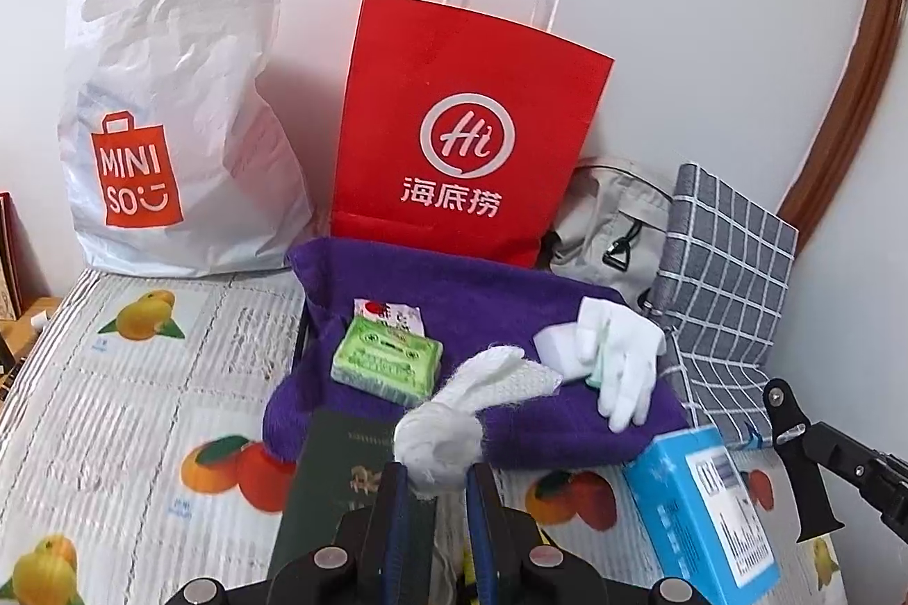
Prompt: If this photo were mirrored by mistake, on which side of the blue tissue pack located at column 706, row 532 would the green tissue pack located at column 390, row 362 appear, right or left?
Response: right

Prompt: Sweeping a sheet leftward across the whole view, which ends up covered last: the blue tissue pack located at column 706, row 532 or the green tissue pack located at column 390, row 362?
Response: the green tissue pack

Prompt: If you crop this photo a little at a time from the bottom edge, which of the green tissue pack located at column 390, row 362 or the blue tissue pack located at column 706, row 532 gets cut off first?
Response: the blue tissue pack

